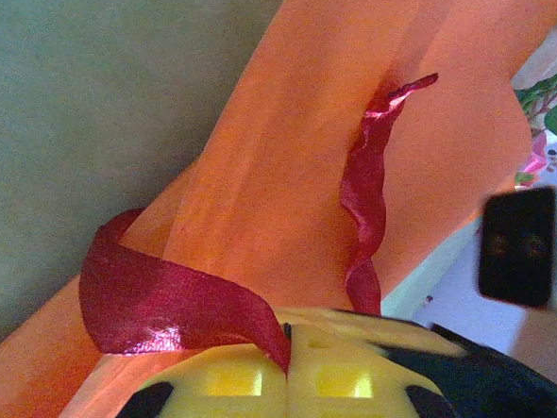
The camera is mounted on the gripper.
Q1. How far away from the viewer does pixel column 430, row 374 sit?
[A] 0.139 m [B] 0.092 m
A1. B

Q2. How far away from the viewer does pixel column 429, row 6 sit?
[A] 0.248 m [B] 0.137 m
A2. B

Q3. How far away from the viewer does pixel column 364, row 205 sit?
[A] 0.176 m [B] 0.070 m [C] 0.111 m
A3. A

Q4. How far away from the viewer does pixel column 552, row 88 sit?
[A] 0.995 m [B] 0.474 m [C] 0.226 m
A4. C

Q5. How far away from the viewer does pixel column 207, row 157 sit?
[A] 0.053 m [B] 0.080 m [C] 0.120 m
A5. C

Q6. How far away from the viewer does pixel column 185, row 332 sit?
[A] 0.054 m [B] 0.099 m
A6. B

